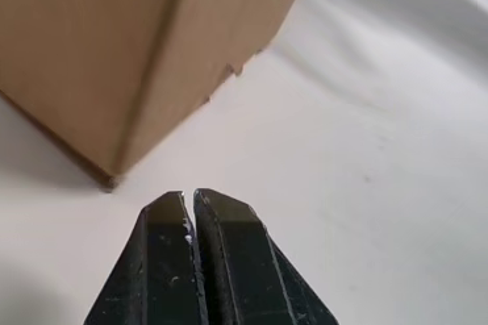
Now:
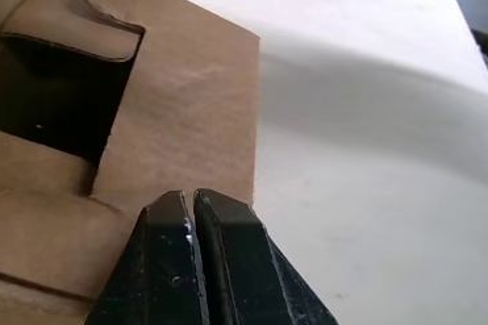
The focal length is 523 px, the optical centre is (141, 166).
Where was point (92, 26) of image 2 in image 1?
out of view
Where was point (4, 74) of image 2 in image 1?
out of view
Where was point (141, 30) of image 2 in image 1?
out of view
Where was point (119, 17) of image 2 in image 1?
out of view
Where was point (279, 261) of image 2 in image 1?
on the gripper
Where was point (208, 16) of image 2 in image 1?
out of view
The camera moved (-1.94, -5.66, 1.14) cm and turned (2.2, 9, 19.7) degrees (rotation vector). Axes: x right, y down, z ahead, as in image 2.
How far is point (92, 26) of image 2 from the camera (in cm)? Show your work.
Match in image 1: out of view, so can't triangulate
Depth ≈ 13.1 cm
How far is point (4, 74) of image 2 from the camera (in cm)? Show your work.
Match in image 1: out of view, so can't triangulate
Depth ≈ 12.7 cm
